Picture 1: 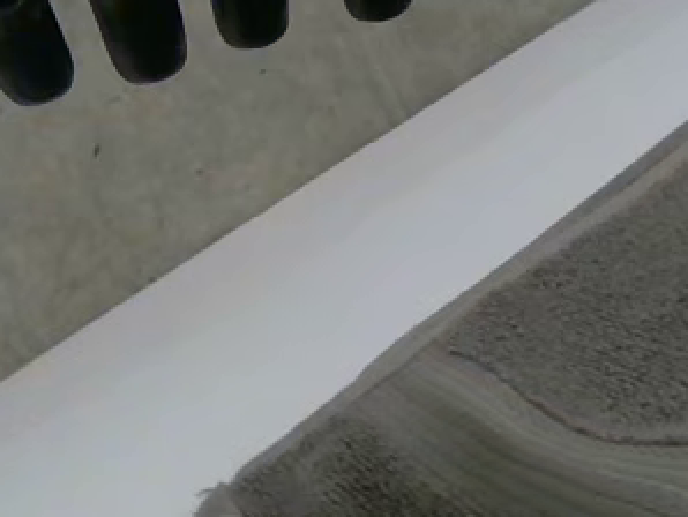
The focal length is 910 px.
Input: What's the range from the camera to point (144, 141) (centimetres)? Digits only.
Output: 66.3
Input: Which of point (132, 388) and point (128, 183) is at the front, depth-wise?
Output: point (132, 388)
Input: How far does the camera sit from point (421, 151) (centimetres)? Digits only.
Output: 64.5
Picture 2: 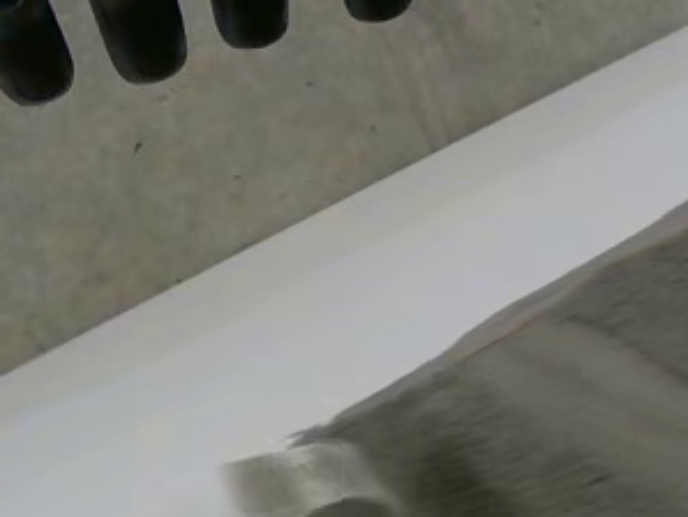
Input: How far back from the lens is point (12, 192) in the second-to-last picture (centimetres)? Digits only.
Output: 64.1
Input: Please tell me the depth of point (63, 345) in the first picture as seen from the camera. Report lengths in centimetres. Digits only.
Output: 65.5
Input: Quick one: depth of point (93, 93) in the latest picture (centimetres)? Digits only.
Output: 64.4
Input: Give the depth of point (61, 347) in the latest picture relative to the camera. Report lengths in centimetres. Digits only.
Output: 64.6
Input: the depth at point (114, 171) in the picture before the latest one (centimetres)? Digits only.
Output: 65.9
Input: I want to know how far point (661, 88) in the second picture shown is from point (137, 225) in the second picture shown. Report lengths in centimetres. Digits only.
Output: 38.5
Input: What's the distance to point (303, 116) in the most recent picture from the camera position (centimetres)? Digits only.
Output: 68.6
